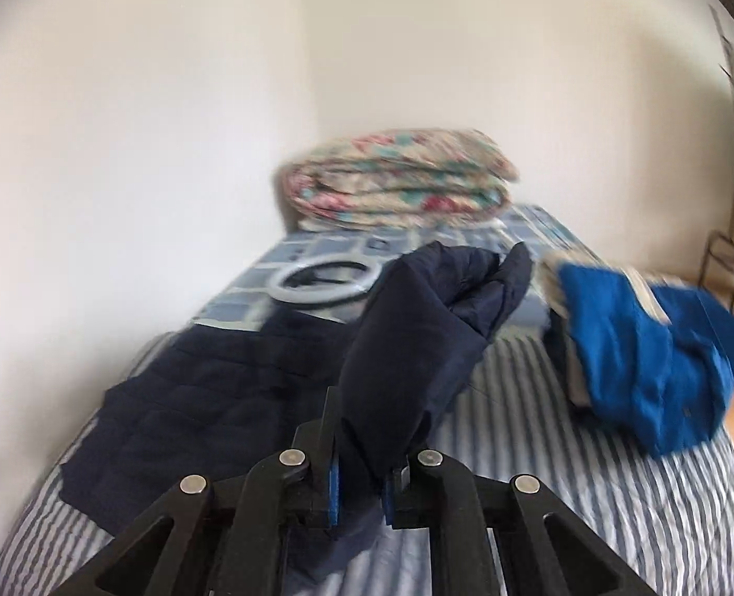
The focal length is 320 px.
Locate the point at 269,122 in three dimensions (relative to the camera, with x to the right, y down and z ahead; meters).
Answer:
(-0.361, -0.673, 1.037)

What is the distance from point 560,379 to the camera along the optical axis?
1.089 ft

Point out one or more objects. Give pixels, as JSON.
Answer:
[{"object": "blue garment", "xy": [648, 351]}]

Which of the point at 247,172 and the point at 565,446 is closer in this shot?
the point at 565,446

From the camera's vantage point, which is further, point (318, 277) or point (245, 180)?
point (245, 180)

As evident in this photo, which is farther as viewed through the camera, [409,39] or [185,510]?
[409,39]

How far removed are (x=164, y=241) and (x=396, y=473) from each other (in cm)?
67.8

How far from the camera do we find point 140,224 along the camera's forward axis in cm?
49.6

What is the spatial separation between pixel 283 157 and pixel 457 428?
1.199 meters

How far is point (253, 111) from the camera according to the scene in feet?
2.986

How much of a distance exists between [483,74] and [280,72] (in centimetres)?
92.9

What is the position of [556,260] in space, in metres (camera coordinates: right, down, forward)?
(0.246, -0.051, 0.360)

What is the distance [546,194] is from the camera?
1391mm

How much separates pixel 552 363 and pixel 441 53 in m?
1.475

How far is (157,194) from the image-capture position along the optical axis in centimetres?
53.4

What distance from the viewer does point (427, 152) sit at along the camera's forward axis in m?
0.902

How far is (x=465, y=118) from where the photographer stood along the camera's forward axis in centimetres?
129.3

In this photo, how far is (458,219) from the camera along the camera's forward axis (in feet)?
3.251
